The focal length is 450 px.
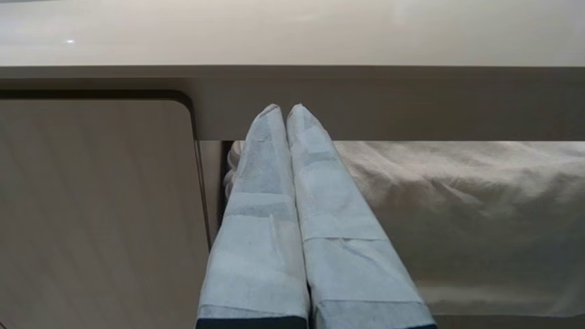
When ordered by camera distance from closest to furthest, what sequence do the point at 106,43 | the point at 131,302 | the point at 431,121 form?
1. the point at 106,43
2. the point at 431,121
3. the point at 131,302

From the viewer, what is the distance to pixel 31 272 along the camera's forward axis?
2.117ft

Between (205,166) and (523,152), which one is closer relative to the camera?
(205,166)

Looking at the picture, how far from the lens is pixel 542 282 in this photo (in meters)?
0.82

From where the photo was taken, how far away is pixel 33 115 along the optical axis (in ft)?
1.36

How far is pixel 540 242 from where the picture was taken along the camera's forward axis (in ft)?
2.61

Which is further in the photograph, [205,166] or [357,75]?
[205,166]

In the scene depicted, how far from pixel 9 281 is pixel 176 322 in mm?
286

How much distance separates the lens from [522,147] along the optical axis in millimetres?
793

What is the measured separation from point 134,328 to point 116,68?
0.59m

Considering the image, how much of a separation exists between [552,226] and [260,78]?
61.4 centimetres

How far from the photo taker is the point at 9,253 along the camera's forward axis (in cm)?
60.7

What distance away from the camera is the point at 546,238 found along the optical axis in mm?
793

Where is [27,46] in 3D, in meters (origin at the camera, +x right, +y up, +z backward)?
(-0.257, 0.114, -0.403)

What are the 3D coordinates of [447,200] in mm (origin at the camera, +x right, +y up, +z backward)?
(250, -58, -763)

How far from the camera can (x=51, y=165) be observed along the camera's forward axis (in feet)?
1.55

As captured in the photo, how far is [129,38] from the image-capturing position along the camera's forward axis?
42.1 cm

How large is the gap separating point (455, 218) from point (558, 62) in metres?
0.39

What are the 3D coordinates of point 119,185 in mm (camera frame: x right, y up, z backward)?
(-201, -24, -501)

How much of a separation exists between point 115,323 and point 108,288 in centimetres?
13.8

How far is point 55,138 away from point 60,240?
205 mm

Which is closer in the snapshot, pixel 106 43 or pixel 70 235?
pixel 106 43

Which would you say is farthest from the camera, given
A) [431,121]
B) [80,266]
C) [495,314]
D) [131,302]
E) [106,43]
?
[495,314]
